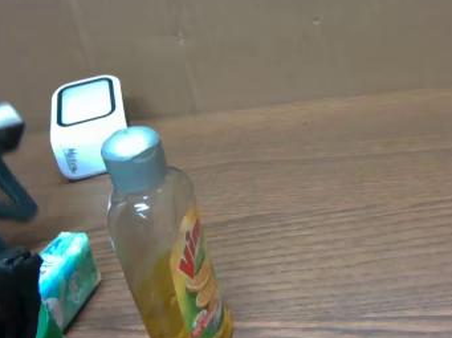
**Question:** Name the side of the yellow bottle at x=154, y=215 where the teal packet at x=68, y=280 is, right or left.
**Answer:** Left.

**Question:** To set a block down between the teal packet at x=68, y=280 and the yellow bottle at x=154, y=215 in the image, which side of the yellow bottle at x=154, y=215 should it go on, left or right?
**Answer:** Left.

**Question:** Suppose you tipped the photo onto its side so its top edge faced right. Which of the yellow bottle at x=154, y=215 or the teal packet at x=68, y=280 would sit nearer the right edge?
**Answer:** The yellow bottle.

